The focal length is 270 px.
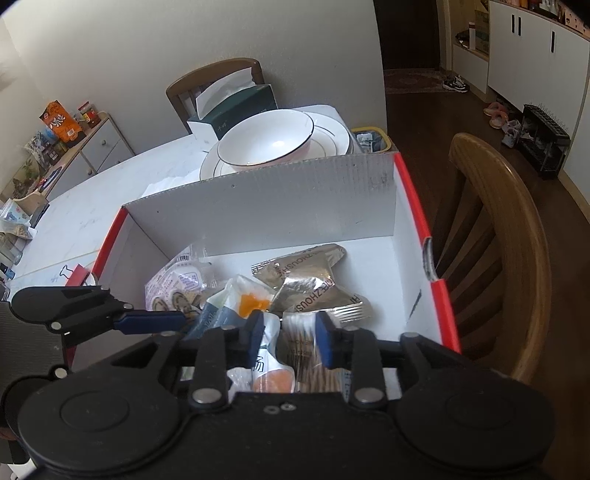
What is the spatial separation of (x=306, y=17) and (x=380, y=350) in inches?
45.72

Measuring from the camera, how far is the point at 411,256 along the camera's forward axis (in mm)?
187

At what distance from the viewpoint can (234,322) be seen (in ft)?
0.71

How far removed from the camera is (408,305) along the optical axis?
0.21 m

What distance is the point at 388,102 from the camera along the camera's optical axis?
185.0cm

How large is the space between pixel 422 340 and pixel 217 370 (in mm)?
69

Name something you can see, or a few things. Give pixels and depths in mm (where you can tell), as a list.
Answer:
- silver sausage pouch (311, 284): 214 mm
- white box (266, 207): 254 mm
- wooden chair (505, 229): 258 mm
- tissue box (236, 107): 411 mm
- clear snack bag (177, 284)
- white bowl (267, 139): 323 mm

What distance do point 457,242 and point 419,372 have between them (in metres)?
0.45

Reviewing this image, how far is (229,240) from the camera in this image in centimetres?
29.4

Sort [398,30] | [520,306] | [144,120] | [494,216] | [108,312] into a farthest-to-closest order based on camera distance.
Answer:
1. [398,30]
2. [144,120]
3. [494,216]
4. [520,306]
5. [108,312]

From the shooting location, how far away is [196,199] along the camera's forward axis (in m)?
0.25

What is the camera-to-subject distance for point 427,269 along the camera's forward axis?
14.7 centimetres

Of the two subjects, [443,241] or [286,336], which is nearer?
[286,336]

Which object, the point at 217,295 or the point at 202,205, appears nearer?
the point at 217,295

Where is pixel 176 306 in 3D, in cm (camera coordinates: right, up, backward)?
(-9.6, -4.6, -21.5)

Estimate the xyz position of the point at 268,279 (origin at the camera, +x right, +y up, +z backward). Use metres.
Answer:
(-0.020, -0.025, -0.254)

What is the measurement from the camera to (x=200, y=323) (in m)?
0.21

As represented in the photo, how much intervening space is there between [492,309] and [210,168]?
1.389ft
